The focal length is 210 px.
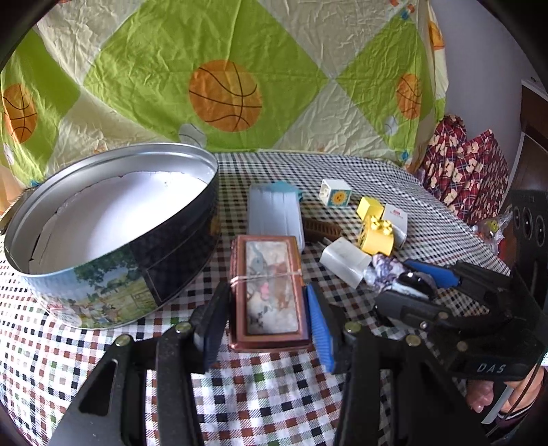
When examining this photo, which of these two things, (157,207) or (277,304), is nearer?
(277,304)

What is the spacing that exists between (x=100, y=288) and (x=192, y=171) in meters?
0.221

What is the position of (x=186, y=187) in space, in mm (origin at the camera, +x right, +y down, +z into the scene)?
(-116, -67, 277)

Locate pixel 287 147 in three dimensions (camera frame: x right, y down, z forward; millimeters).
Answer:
(50, -215, 487)

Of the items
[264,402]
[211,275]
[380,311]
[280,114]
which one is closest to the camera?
[264,402]

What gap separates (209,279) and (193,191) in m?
0.144

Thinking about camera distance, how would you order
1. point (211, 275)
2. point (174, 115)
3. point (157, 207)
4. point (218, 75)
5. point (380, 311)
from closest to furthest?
point (380, 311) < point (211, 275) < point (157, 207) < point (218, 75) < point (174, 115)

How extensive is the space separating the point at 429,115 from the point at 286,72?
62.5 cm

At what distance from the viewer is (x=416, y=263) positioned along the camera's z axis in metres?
0.153

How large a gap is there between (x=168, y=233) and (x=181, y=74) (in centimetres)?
35.2

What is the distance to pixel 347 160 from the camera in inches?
19.93

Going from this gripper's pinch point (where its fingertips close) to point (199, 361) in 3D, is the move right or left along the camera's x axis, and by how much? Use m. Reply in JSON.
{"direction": "left", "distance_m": 0.026}

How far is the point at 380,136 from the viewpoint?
51.2cm

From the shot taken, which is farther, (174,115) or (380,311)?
(174,115)

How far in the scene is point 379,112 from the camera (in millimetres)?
463

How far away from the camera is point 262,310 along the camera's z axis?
10.4 cm

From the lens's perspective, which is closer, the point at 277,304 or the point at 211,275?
the point at 277,304

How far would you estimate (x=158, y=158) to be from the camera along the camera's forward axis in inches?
11.01

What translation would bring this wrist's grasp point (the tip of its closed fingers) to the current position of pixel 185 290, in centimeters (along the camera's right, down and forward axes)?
(-6.8, 1.1, 2.9)

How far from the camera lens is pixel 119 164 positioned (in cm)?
26.4

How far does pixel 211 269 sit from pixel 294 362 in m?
0.106

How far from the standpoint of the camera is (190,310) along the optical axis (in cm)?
14.5

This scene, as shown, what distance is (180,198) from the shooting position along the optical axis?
0.260 m

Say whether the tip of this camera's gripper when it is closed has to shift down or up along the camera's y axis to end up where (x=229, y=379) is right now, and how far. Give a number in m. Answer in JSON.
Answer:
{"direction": "down", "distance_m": 0.058}

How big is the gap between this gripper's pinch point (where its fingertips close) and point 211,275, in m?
0.067

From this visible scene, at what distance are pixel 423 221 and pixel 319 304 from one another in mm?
369

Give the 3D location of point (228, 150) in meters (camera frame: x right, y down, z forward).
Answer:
(-0.090, -0.192, 0.445)
